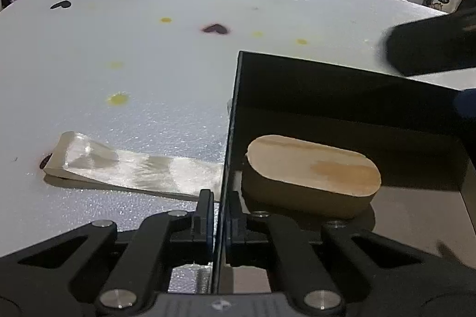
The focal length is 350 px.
Width across the oval wooden lid near (312, 175), please.
(A) 2.8 cm
(B) 4.7 cm
(C) 1.6 cm

(B) 4.7 cm

The oval wooden lid near (312, 175) — depth?
(A) 20.2 cm
(B) 38.5 cm
(C) 10.6 cm

(A) 20.2 cm

how far away is the black open box near (370, 78) from the camera in this shot
(A) 12.3 cm
(B) 40.0 cm
(C) 22.2 cm
(D) 6.8 cm

(C) 22.2 cm

How long would a straight line from the oval wooden lid near (312, 175) to the black open box near (370, 78) be?
(A) 8.1 cm
(B) 5.2 cm
(C) 3.4 cm

(A) 8.1 cm

